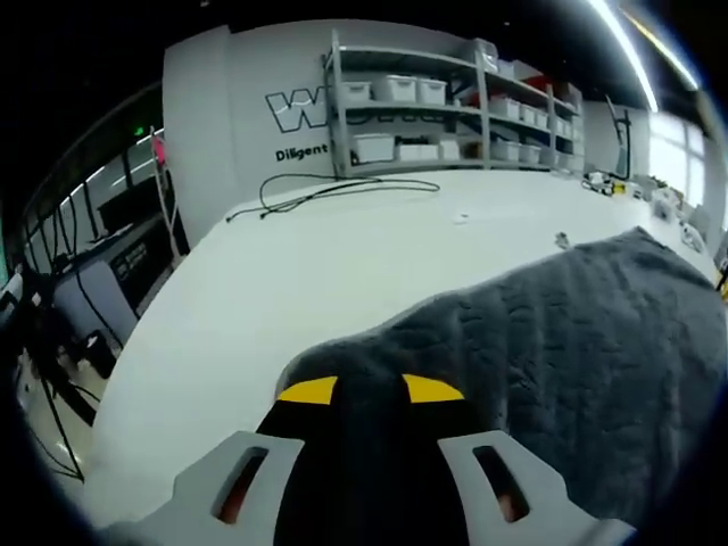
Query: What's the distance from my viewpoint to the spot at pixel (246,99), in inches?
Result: 69.1 in
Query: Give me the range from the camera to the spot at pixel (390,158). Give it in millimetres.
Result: 2176 mm
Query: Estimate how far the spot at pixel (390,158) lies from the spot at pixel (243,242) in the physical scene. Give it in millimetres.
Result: 2138 mm
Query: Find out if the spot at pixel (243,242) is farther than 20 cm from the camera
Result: yes
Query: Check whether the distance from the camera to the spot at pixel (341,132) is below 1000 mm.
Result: no
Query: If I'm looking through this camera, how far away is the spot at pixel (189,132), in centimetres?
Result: 155.6 cm
